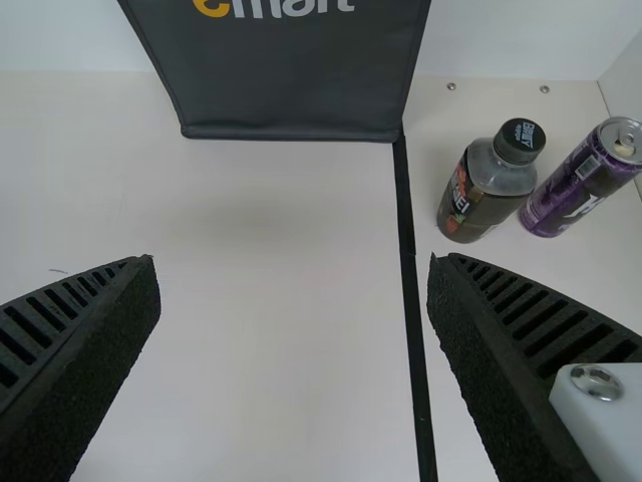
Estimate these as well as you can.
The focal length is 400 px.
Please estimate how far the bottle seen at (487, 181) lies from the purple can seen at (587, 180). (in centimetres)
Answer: 10.6cm
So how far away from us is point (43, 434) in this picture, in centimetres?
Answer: 6.4cm
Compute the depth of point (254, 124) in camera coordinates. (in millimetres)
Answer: 530mm
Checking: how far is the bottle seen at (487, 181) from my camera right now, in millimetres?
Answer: 374mm
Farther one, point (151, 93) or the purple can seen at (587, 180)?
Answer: point (151, 93)
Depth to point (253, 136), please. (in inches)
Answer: 21.2in
